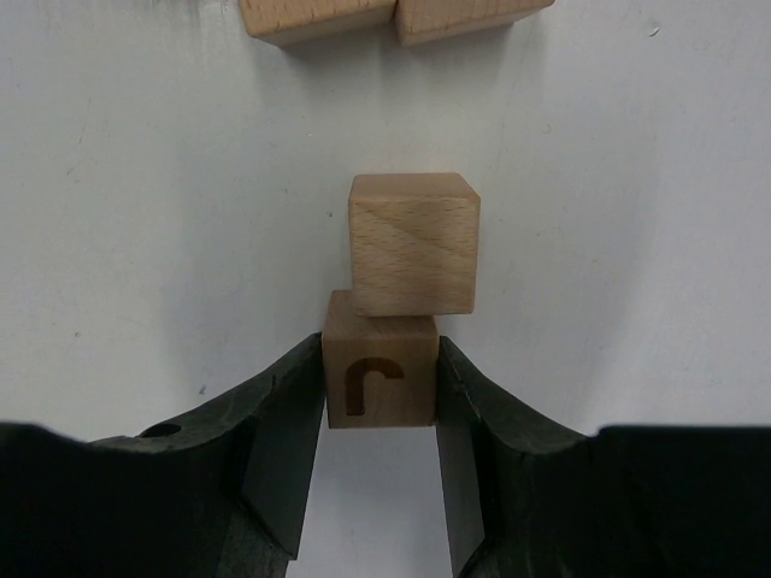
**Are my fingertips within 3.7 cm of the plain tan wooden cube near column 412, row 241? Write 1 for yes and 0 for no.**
0

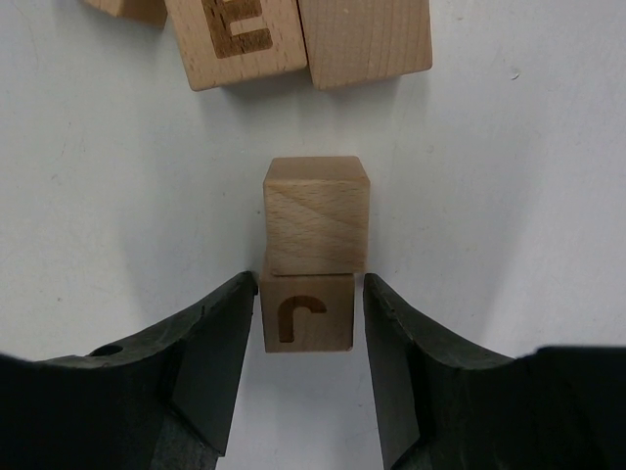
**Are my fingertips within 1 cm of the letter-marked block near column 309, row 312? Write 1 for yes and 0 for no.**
0

